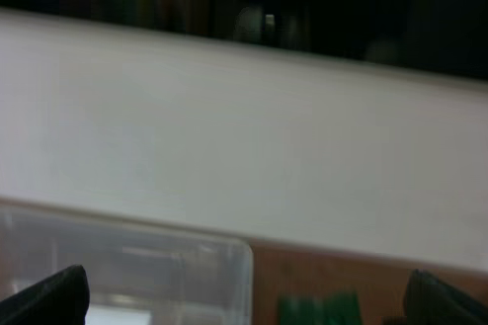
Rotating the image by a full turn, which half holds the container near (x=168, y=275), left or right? left
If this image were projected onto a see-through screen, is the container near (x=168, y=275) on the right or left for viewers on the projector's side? left
